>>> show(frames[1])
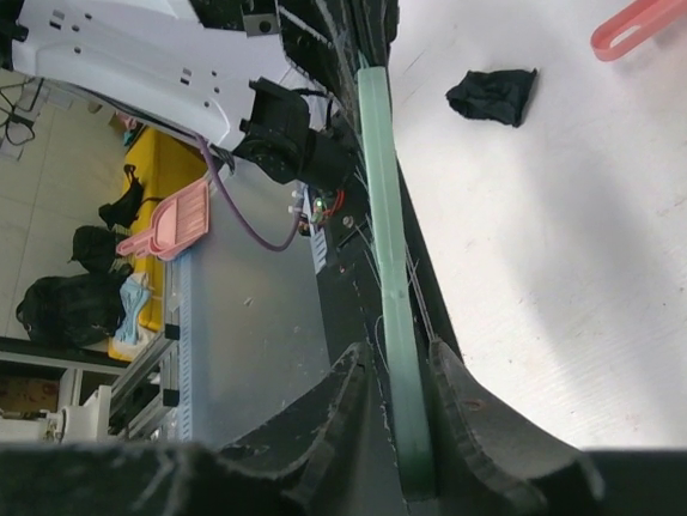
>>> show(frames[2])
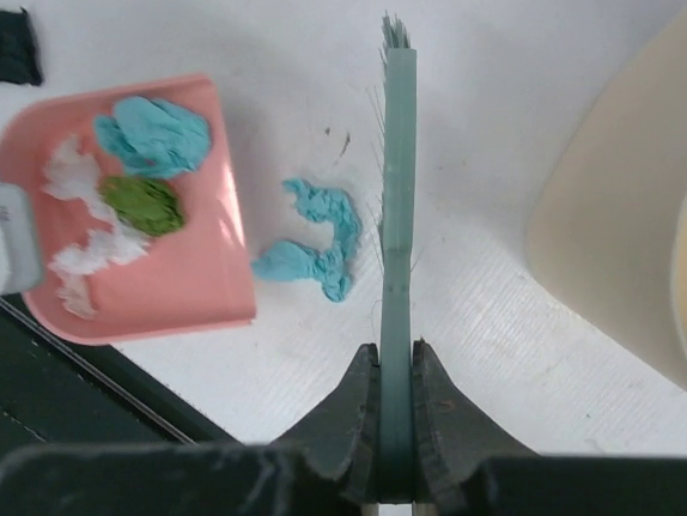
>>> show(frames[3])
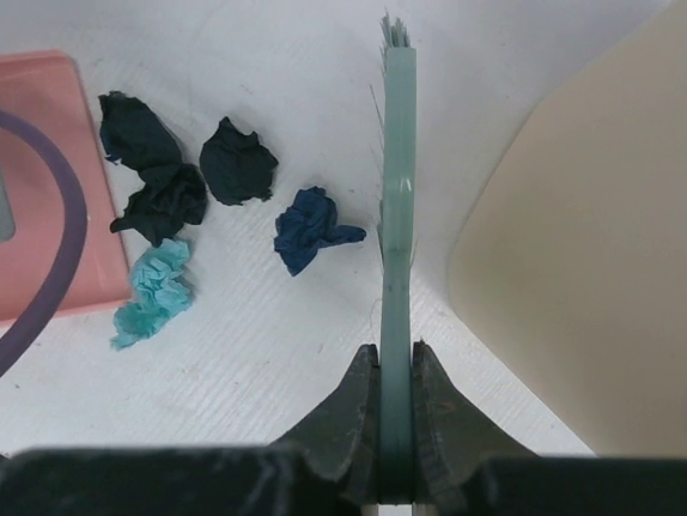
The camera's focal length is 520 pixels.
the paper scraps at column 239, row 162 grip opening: 4.2 cm.
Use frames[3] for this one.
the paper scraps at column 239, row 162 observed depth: 29.2 cm.
